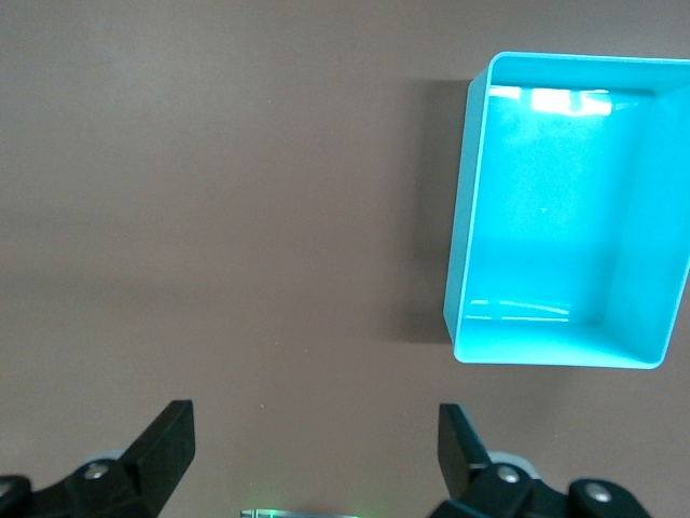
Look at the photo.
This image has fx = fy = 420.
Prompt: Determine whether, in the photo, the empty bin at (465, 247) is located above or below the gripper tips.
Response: above

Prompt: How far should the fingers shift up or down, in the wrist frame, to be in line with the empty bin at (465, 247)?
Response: up: 4.1 centimetres

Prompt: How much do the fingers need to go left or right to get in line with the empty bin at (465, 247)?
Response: right: 13.8 centimetres

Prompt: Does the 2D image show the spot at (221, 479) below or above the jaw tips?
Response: below

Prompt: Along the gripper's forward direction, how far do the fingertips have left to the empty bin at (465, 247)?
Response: around 28.3 centimetres

